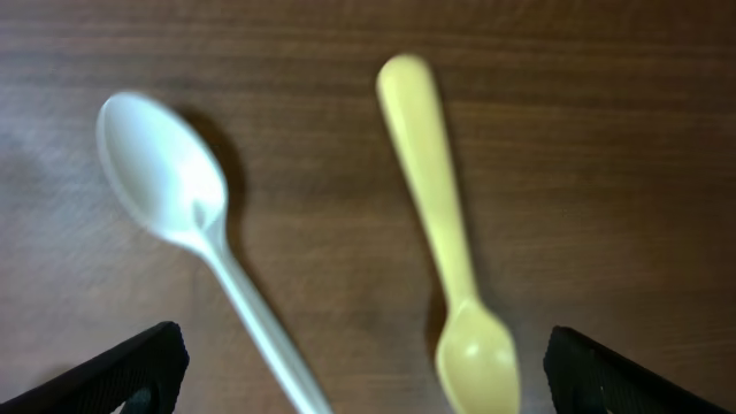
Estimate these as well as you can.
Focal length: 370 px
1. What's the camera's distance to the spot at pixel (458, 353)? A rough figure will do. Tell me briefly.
Looks like 6 in.
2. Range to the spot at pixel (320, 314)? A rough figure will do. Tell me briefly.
It's about 6 in away.
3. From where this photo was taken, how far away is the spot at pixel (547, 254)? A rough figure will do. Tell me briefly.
Its depth is about 7 in.
